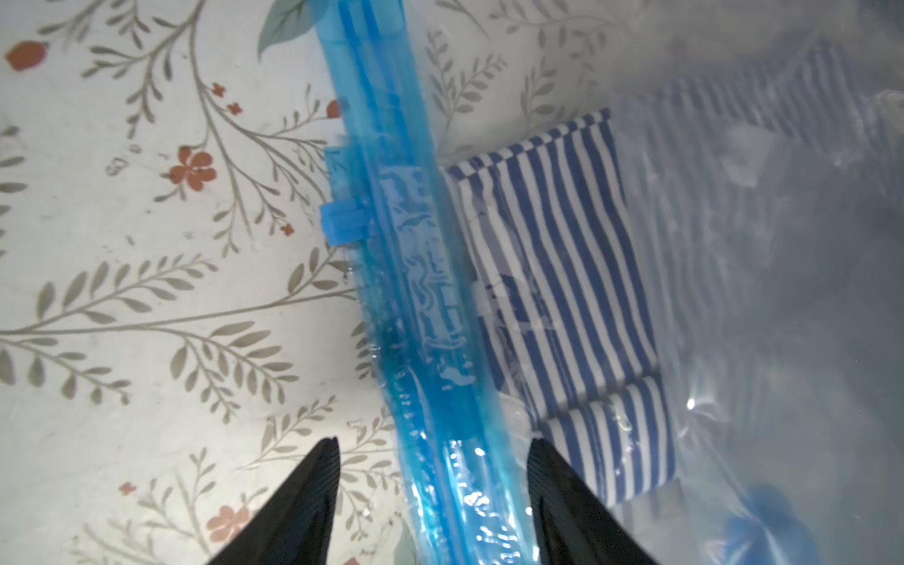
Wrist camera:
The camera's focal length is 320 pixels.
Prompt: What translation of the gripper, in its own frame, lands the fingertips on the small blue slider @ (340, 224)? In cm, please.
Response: left: 3.6 cm, then up: 5.4 cm, then forward: 4.5 cm

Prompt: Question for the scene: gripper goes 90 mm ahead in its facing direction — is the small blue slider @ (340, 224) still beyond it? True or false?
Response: false

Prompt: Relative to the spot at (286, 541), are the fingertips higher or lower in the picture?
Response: higher

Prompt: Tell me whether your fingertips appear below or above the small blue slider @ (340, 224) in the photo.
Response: below

